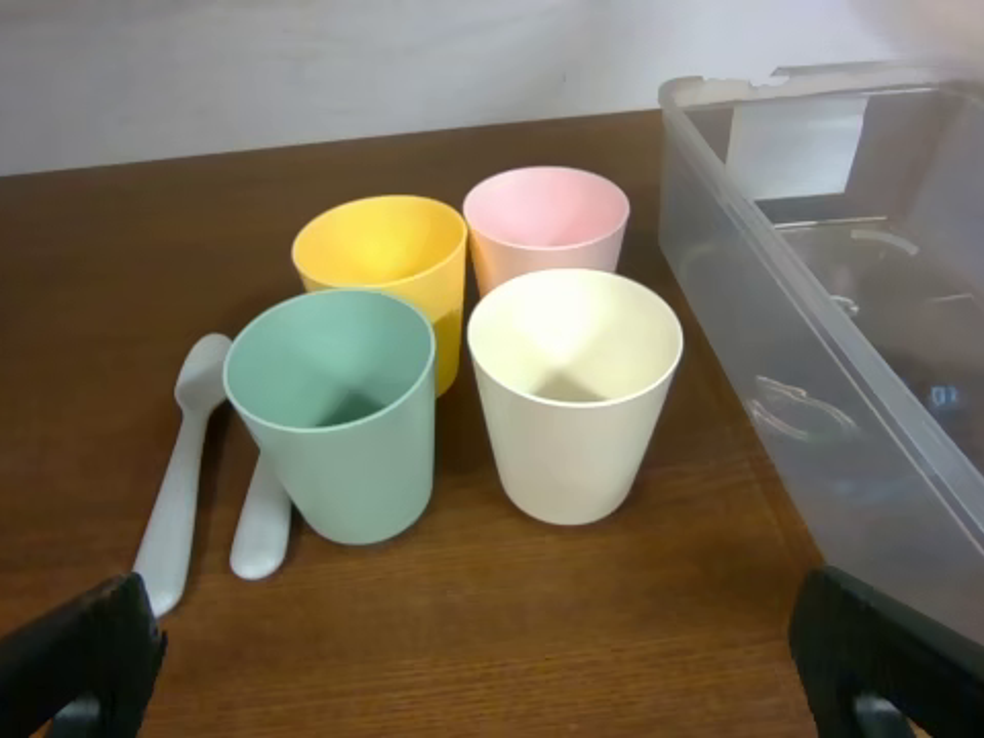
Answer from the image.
By how much should the gripper move forward to bring its tips level with the cup at column 572, row 335 (centimeters)?

18.5cm

Distance from the end of the fingers to the container at column 900, row 197, please. (in centimeters)

44.3cm

Which way, and how far, should the hand shift sideways to be centered on the cup at column 572, row 335 (centimeters)?

3.8cm right

